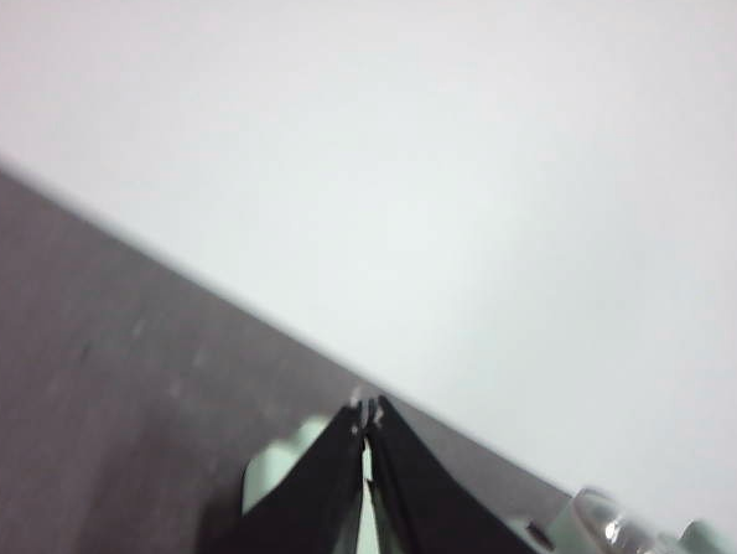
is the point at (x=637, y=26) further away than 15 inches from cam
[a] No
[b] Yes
[b] Yes

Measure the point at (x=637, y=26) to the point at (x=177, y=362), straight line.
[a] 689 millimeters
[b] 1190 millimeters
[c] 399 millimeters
[a] 689 millimeters

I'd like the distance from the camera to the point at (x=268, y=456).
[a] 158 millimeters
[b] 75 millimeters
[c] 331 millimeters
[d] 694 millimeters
[c] 331 millimeters

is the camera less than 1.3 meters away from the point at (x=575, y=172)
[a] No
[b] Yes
[b] Yes

